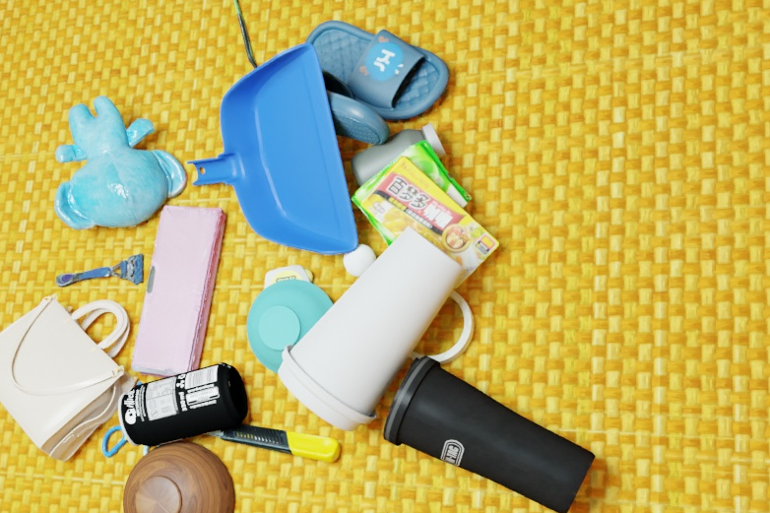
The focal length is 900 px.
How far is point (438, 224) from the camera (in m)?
1.036
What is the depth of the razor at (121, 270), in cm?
125.9
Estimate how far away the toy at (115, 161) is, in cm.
124.0
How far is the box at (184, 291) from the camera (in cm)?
119.2
